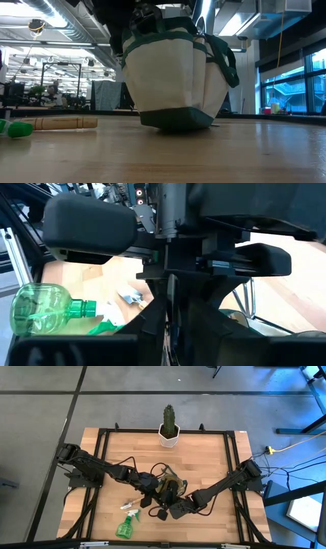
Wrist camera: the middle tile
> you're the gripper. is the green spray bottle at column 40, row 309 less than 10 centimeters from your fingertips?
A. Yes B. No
B. No
